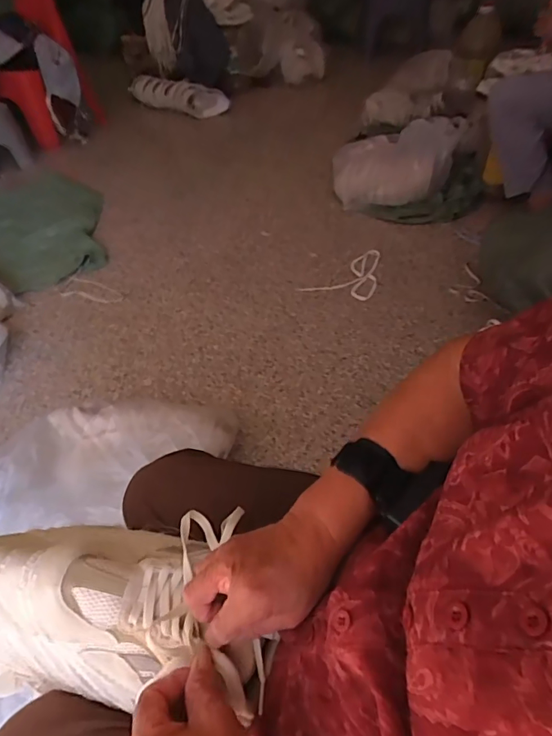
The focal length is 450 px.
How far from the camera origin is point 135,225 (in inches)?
64.92

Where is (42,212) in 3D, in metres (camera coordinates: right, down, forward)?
(-0.913, -0.607, 1.778)

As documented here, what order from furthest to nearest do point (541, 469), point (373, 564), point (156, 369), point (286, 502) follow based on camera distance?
point (156, 369) > point (286, 502) > point (373, 564) > point (541, 469)

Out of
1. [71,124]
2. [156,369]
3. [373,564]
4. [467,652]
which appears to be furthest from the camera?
[71,124]

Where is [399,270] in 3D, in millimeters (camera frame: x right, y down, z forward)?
(374, -296, 1366)

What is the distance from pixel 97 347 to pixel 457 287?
1.04 metres

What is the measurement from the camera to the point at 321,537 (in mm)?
350

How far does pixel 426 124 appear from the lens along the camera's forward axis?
4.653 ft

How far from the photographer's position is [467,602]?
8.85 inches

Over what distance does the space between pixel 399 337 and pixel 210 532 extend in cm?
92.0

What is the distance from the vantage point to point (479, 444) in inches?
11.31

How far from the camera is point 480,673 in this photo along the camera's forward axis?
0.20 meters

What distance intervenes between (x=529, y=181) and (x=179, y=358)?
113.3 cm

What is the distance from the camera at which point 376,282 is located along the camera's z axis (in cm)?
134.0

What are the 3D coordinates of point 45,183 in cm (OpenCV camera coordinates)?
(-97.9, -78.5, 193.5)

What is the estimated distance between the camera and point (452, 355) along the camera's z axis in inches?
15.04

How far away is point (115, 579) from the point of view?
14.47 inches

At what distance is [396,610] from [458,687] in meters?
0.07

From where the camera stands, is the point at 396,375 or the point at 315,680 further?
the point at 396,375

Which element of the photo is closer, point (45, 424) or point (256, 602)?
point (256, 602)

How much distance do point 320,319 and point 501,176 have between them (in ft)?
2.33

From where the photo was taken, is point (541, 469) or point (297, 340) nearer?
point (541, 469)

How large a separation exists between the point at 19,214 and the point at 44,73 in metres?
0.93
